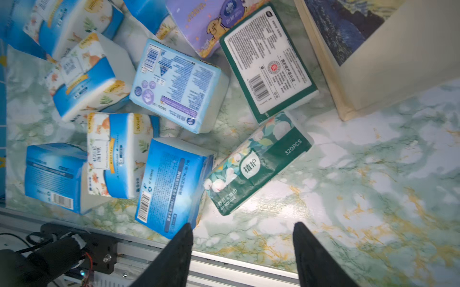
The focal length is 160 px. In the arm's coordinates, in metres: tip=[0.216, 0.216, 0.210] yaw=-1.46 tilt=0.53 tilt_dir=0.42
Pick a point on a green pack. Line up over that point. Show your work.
Green pack: at (275, 145)
Spot straight below the gripper: (254, 187)
Error right in the picture ≈ 0.025 m
Error up in the picture ≈ 0.050 m
Picture right, in the arm's axes = (cos(yaw), sin(yaw)) = (cos(-1.46), sin(-1.46)) = (0.111, -0.994)
Picture up, in the arm's axes = (-sin(yaw), cos(yaw)) = (0.994, 0.111)
Move = error right · picture right + error up · picture up = 0.025 · (0.111, -0.994) + 0.050 · (0.994, 0.111) = (0.052, -0.019) m
New position = tip + move = (0.216, 0.216) + (0.052, -0.019) = (0.268, 0.197) m
Length of the move = √(0.052² + (-0.019)²) = 0.055 m
Lined up already (within 0.02 m)? 0.055 ≥ 0.02, so no
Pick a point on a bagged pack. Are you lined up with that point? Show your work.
Bagged pack: at (120, 134)
Spot straight below the gripper: (254, 187)
Error right in the picture ≈ -0.218 m
Error up in the picture ≈ 0.066 m
Picture right, in the arm's axes = (cos(yaw), sin(yaw)) = (cos(-1.46), sin(-1.46)) = (0.111, -0.994)
Picture up, in the arm's axes = (-sin(yaw), cos(yaw)) = (0.994, 0.111)
Move = error right · picture right + error up · picture up = -0.218 · (0.111, -0.994) + 0.066 · (0.994, 0.111) = (0.041, 0.224) m
New position = tip + move = (0.216, 0.216) + (0.041, 0.224) = (0.257, 0.440) m
Length of the move = √(0.041² + 0.224²) = 0.228 m
Lined up (within 0.02 m)? 0.228 ≥ 0.02, so no
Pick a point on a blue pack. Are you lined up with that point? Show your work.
Blue pack: at (55, 180)
Spot straight below the gripper: (254, 187)
Error right in the picture ≈ -0.344 m
Error up in the picture ≈ -0.009 m, after correcting for the viewing angle (in raw pixels, the point is above the landing spot)
Picture right, in the arm's axes = (cos(yaw), sin(yaw)) = (cos(-1.46), sin(-1.46)) = (0.111, -0.994)
Picture up, in the arm's axes = (-sin(yaw), cos(yaw)) = (0.994, 0.111)
Move = error right · picture right + error up · picture up = -0.344 · (0.111, -0.994) + (-0.009) · (0.994, 0.111) = (-0.047, 0.341) m
New position = tip + move = (0.216, 0.216) + (-0.047, 0.341) = (0.169, 0.557) m
Length of the move = √((-0.047)² + 0.341²) = 0.344 m
Lined up (within 0.02 m)? 0.344 ≥ 0.02, so no
